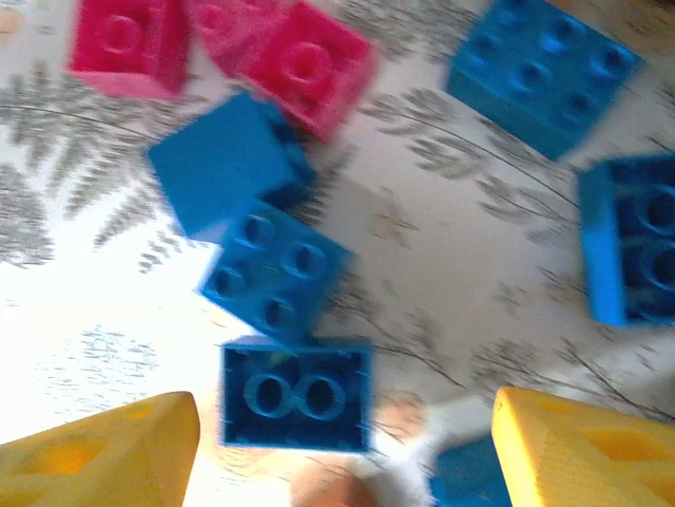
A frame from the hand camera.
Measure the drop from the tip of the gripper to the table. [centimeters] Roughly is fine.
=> 5 centimetres
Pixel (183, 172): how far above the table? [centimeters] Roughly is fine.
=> 3 centimetres
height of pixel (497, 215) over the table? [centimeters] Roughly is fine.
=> 0 centimetres
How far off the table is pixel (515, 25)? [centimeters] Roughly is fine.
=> 2 centimetres
